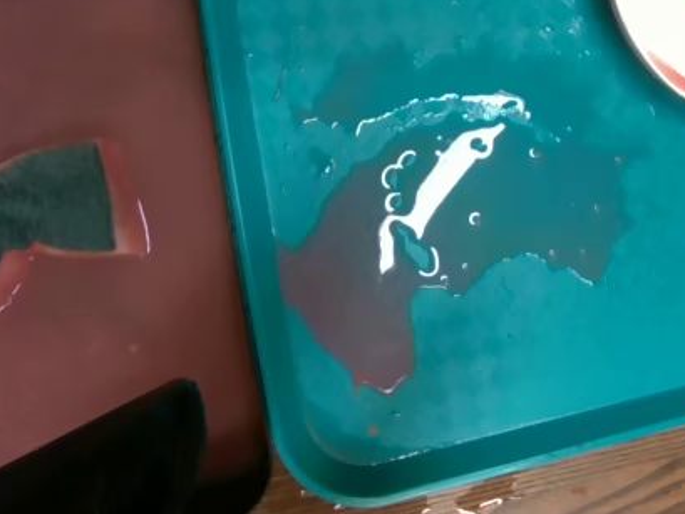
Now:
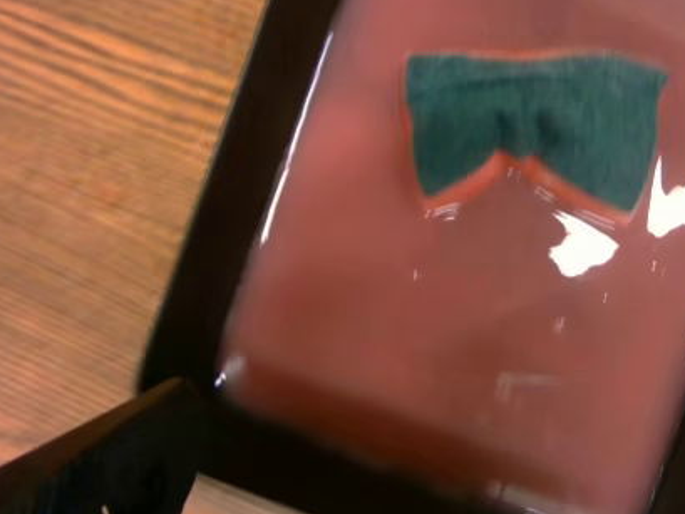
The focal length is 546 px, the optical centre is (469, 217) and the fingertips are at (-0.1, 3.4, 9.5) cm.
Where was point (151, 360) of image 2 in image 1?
out of view
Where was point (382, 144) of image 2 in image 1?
out of view
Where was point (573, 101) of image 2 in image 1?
[20, 196]
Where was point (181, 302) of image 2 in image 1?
out of view
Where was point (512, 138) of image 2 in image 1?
out of view
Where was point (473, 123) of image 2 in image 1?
out of view
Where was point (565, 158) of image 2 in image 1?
[42, 236]
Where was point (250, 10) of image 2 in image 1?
out of view
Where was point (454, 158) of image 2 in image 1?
out of view
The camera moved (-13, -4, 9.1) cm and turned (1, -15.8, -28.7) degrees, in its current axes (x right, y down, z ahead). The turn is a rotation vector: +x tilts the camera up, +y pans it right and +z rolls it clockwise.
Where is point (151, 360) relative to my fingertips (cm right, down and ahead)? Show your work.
Same point in image 1: out of view, so can't triangulate
Estimated depth ≈ 17.4 cm
Right of the camera = (x − centre x) × depth ÷ focal length = (151 − 469) × 17.4 ÷ 546 = -10.1 cm
Down from the camera = (y − centre y) × depth ÷ focal length = (360 − 217) × 17.4 ÷ 546 = 4.6 cm
Offset = (right, down, depth) − fingertips = (-10.1, 4.6, 17.4) − (-0.1, 3.4, 9.5) = (-10.0, 1.2, 7.9) cm
If I closed now, would that point be between the fingertips? no
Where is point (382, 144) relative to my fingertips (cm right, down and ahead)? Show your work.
Same point in image 1: out of view, so can't triangulate
Estimated depth ≈ 20.5 cm
Right of the camera = (x − centre x) × depth ÷ focal length = (382 − 469) × 20.5 ÷ 546 = -3.3 cm
Down from the camera = (y − centre y) × depth ÷ focal length = (144 − 217) × 20.5 ÷ 546 = -2.7 cm
Offset = (right, down, depth) − fingertips = (-3.3, -2.7, 20.5) − (-0.1, 3.4, 9.5) = (-3.2, -6.1, 11.0) cm
If I closed now, would that point be between the fingertips? no
